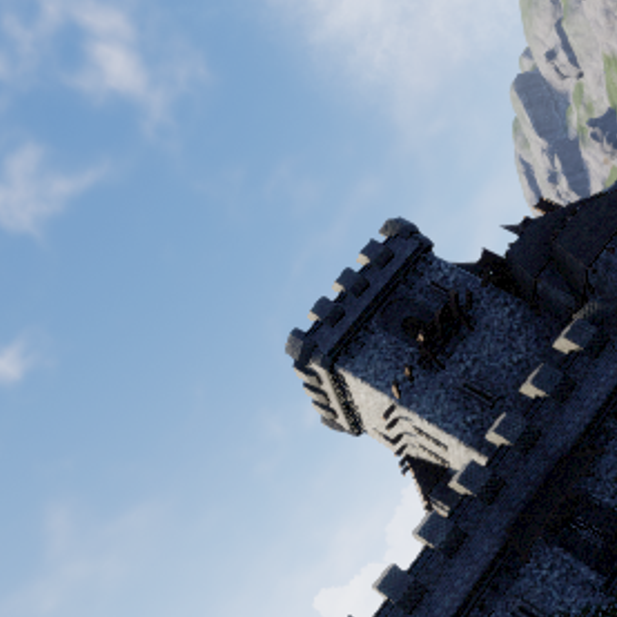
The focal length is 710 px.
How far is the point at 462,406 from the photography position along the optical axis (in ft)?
131

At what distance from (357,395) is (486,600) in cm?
1861

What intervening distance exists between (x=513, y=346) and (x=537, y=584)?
53.7 ft

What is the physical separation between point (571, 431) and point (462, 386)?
9529mm

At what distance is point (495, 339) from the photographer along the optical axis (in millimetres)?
41903

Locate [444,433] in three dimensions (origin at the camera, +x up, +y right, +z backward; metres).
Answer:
(-7.21, 7.83, -39.48)

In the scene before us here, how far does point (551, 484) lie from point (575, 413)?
387cm

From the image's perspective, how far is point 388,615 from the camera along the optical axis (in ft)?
94.1

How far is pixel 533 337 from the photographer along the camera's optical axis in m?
41.4

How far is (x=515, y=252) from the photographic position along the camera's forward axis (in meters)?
43.2

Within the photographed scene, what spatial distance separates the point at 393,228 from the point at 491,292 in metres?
7.86

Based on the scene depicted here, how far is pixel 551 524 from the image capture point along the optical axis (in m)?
29.9

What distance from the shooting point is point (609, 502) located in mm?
29325

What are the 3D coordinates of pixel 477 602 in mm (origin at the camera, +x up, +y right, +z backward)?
(-12581, 7259, -28137)

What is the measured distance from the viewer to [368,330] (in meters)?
44.2

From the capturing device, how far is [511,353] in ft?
135

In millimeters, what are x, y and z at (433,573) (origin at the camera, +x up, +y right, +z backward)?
(-11635, 5483, -29261)
